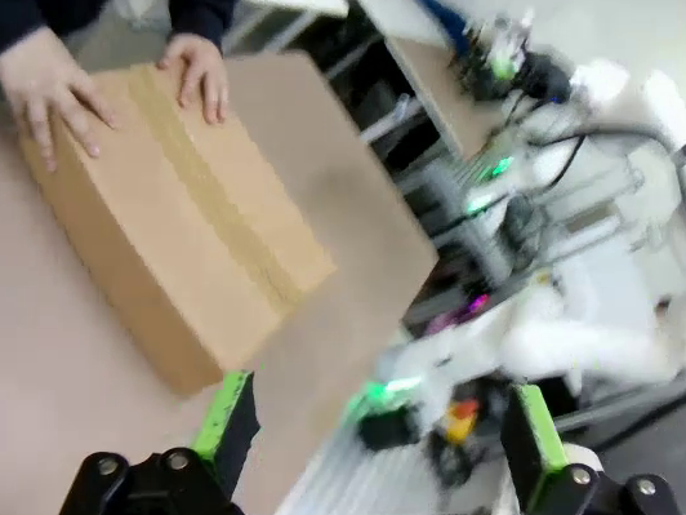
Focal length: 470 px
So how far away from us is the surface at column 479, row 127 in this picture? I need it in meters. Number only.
2.05
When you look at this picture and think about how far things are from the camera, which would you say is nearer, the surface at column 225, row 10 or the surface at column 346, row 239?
surface at column 225, row 10
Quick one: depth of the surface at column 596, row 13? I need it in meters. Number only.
2.55
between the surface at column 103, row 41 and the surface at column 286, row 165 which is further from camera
surface at column 103, row 41
